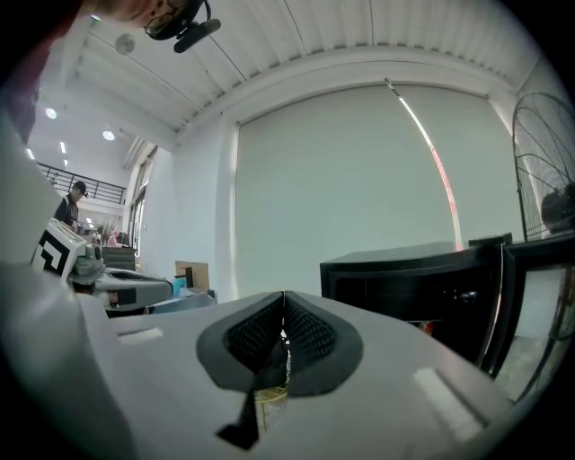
Q1. How far off is the spot at (278, 178) from the fridge at pixel (405, 274)? Reply in plain English.
A1. 107.1 cm

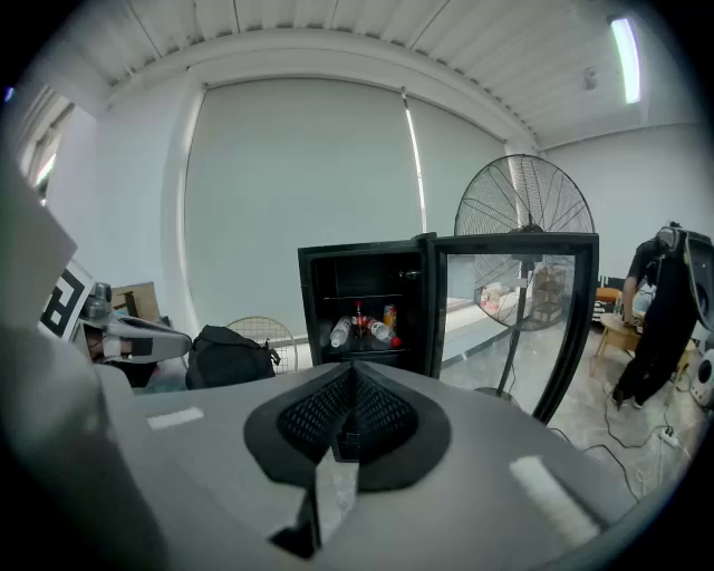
Q2. How far off is the black mini fridge at pixel (368, 318) from the can at pixel (391, 313)? Reply in plain English.
A2. 10.4 cm

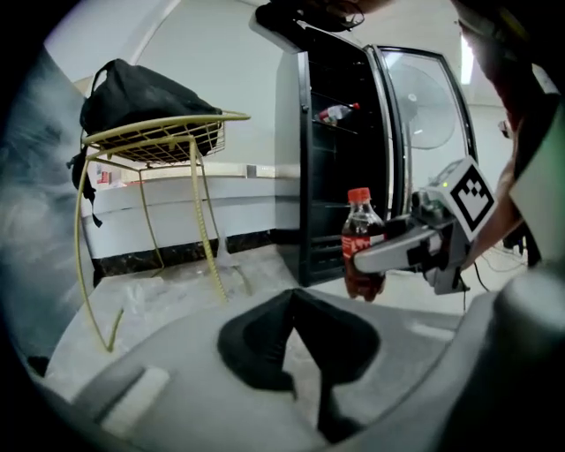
Q3. How far off is the black fridge at pixel (340, 149) from the low white wall at pixel (177, 203)? Reply in plain English.
A3. 81.9 cm

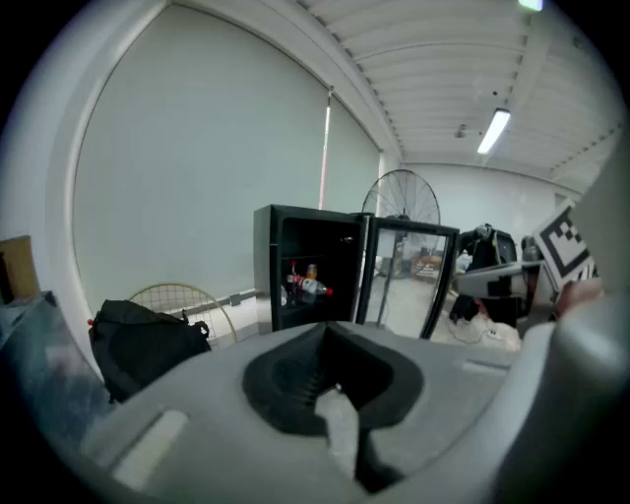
Q4. How far off is the spot at (213, 187) from the spot at (220, 261)? Reply in plain English.
A4. 44.8 cm

